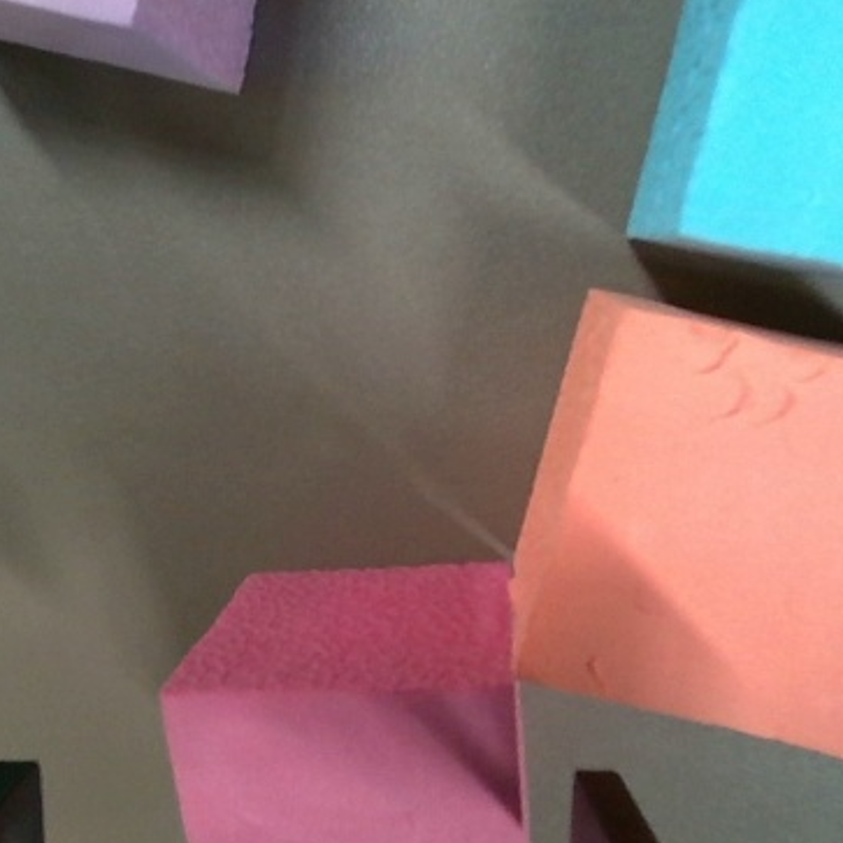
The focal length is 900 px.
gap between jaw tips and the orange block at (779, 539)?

The fingertips are 95 millimeters from the orange block at (779, 539).

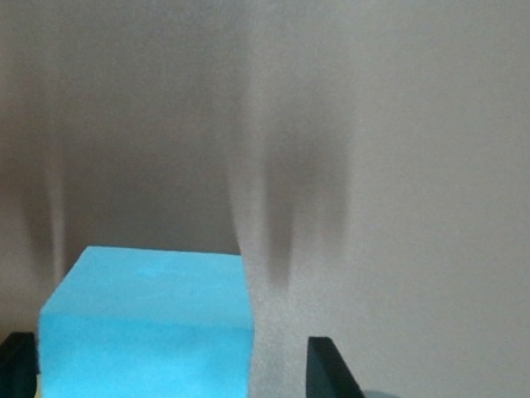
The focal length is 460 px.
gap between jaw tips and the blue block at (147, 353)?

The fingertips are 43 millimeters from the blue block at (147, 353).

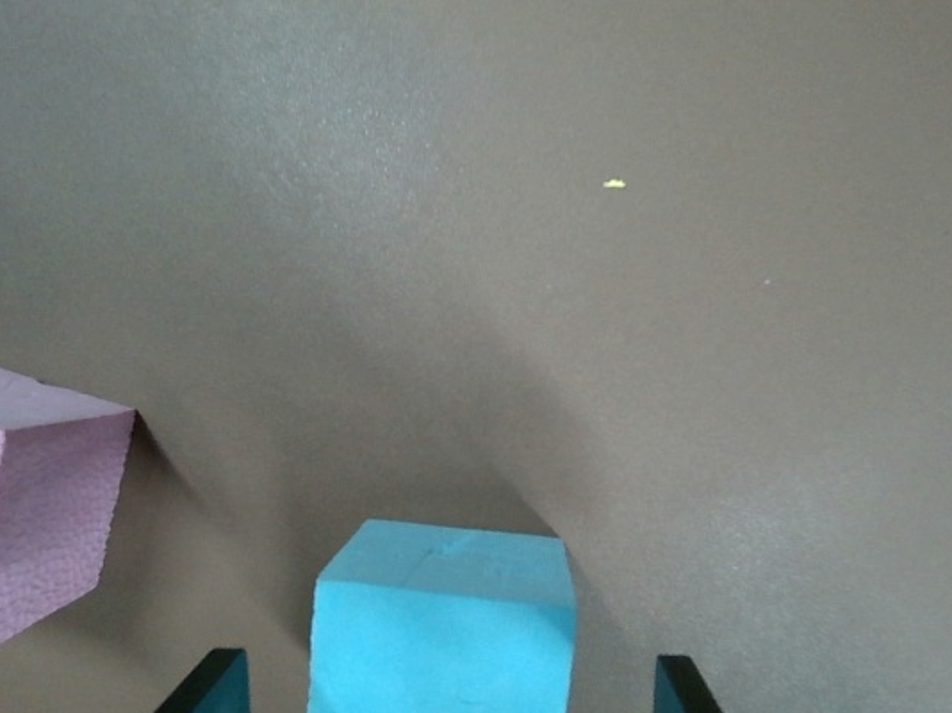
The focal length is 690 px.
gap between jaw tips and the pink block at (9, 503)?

The fingertips are 116 millimeters from the pink block at (9, 503).

